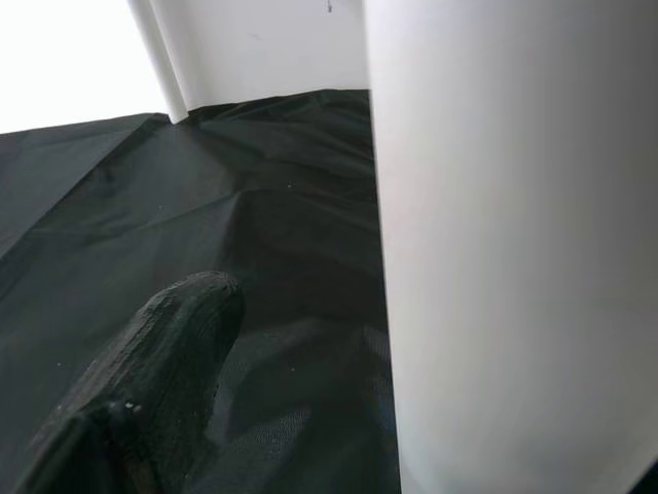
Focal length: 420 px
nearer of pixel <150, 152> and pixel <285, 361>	Pixel <285, 361>
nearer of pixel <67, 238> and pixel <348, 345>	Pixel <348, 345>
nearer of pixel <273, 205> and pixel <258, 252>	Pixel <258, 252>
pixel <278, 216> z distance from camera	311 mm
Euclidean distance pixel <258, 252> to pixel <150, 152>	264 mm
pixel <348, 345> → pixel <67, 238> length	237 mm
